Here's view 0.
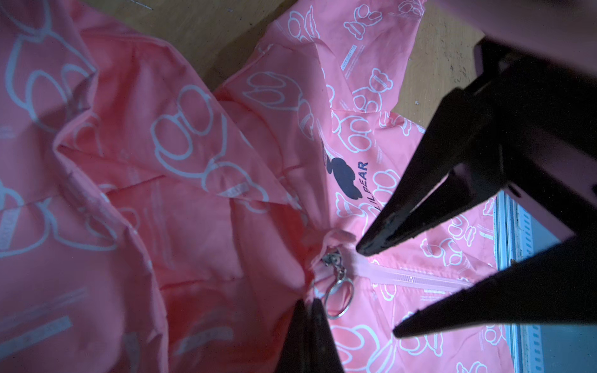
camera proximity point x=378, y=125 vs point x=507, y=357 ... point x=378, y=125
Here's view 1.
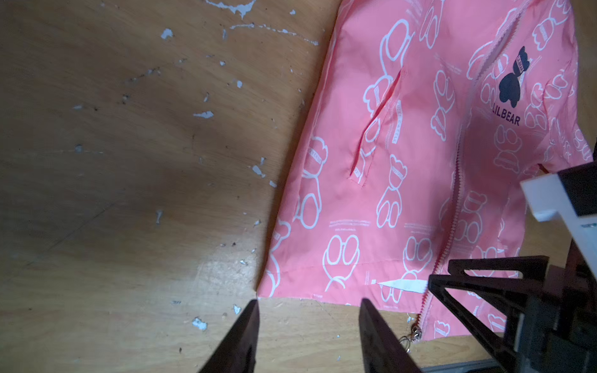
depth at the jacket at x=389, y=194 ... 202 mm
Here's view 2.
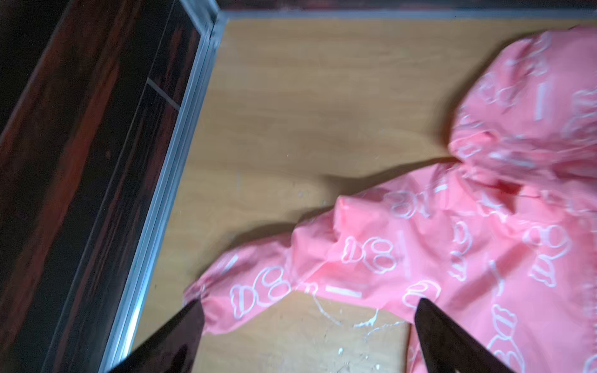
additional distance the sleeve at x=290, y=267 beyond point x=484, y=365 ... 212 mm
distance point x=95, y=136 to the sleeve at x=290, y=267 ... 318 mm
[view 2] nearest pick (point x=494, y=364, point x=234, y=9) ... point x=494, y=364
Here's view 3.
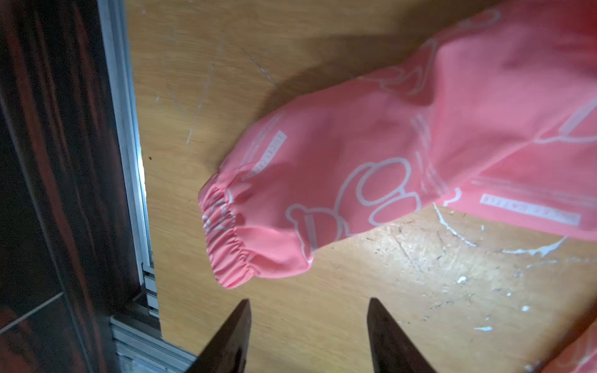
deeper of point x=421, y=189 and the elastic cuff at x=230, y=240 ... the elastic cuff at x=230, y=240
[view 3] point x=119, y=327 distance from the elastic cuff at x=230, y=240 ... 315 mm
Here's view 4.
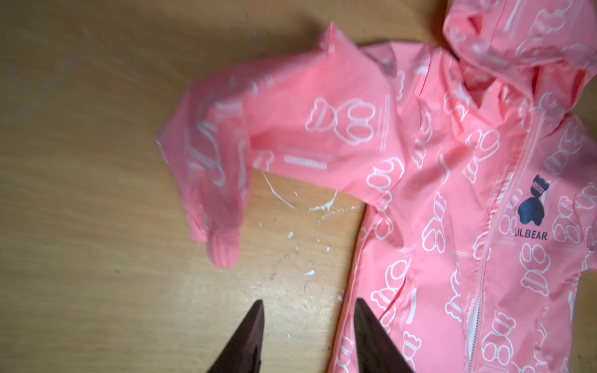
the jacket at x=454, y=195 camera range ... 288 mm
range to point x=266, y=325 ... 229 mm
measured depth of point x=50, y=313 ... 183 mm
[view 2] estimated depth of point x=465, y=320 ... 236 mm
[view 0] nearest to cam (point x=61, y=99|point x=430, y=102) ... point x=61, y=99
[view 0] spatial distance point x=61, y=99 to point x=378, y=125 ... 259 mm
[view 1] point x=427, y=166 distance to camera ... 225 mm
